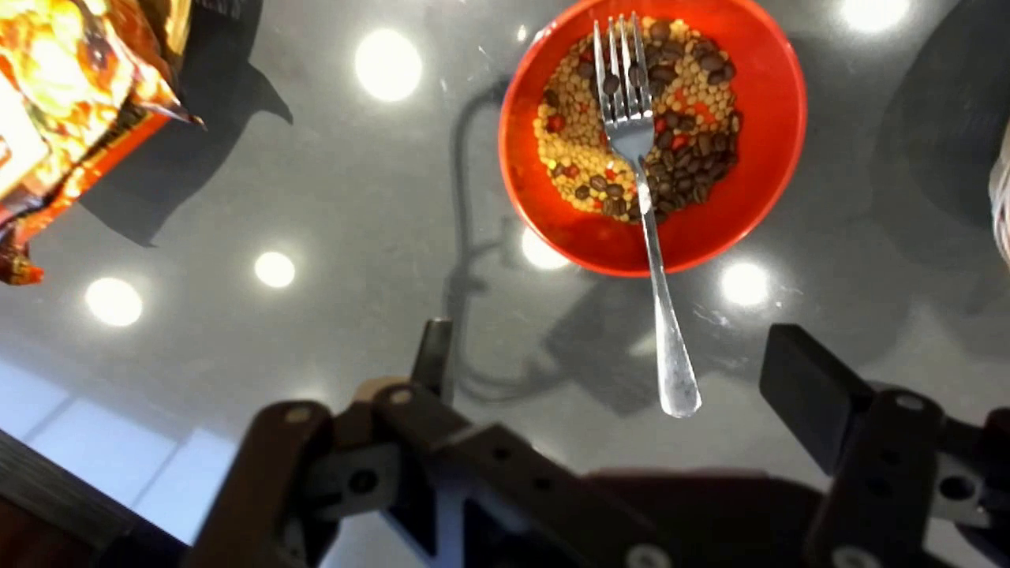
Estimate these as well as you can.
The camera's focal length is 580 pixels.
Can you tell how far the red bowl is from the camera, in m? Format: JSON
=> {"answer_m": 0.274}
